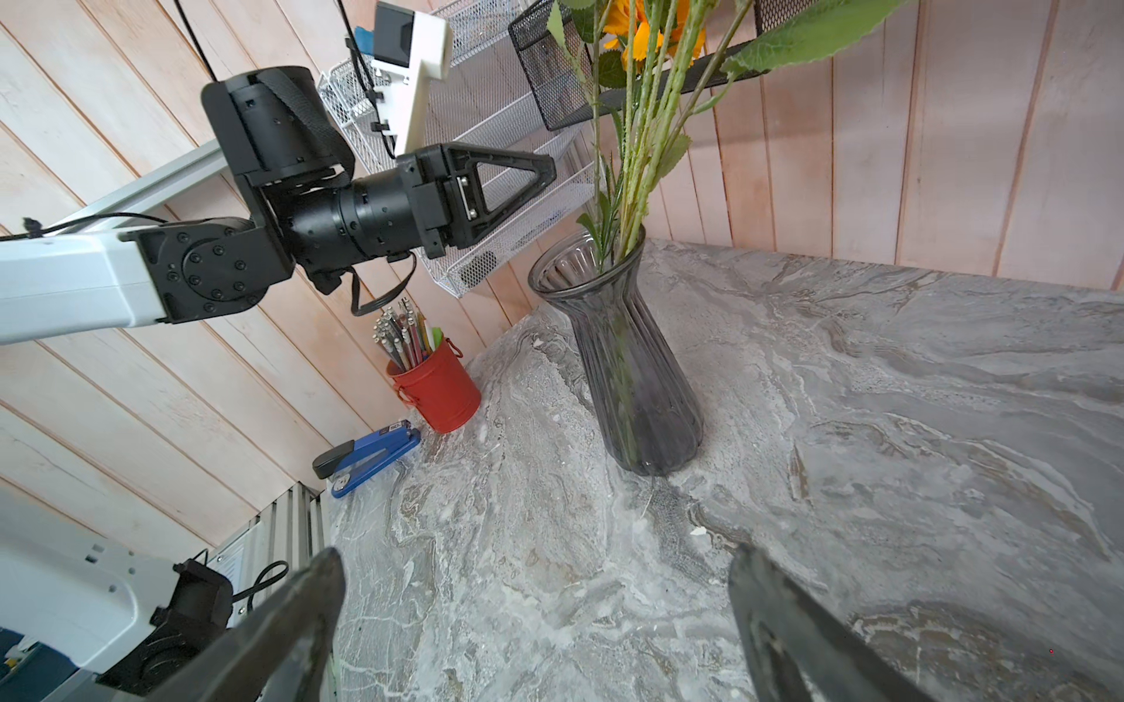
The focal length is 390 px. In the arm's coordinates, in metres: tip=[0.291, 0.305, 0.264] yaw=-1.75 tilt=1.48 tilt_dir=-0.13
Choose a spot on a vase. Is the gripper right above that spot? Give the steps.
Vase: pixel (646, 403)
Going straight down, the gripper lands: below the image
Offset right in the image ≈ 0.026 m
Offset up in the image ≈ 0.208 m
Image right, in the arm's axes = (cos(yaw), sin(yaw)) = (cos(-1.75), sin(-1.75)) = (-0.178, -0.984)
Image up, in the arm's axes = (-sin(yaw), cos(yaw)) = (0.984, -0.178)
Move = offset right × image right + offset up × image up = 0.026 × (-0.178, -0.984) + 0.208 × (0.984, -0.178) = (0.200, -0.063) m
New position = tip + move = (0.291, 0.305) + (0.200, -0.063) = (0.491, 0.242) m
Length of the move = √(0.200² + (-0.063)²) = 0.210 m
Lined up (within 0.02 m)? 0.210 ≥ 0.02, so no
